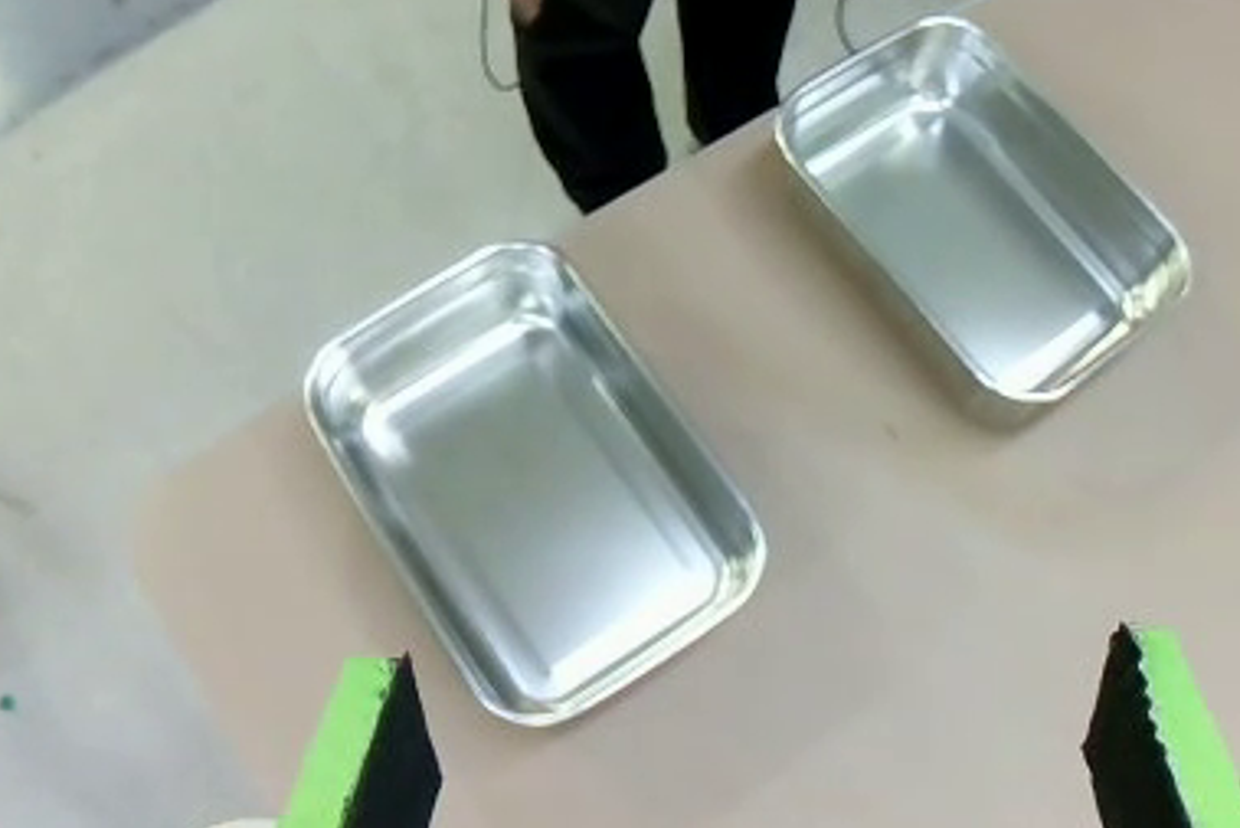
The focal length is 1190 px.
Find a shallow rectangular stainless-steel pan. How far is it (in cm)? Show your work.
Pixel: (1022, 260)
Endpoints: (860, 57), (1105, 360)
Size in the image = √((1105 - 860)² + (360 - 57)²) = 390 px
Actual size ≈ 18.6 cm
Depth = focal length × actual size / size in the image = 1190 × 18.6 / 390 = 56.8 cm
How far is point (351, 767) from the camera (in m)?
0.118
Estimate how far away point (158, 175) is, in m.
1.623
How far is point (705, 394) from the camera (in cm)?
53.8
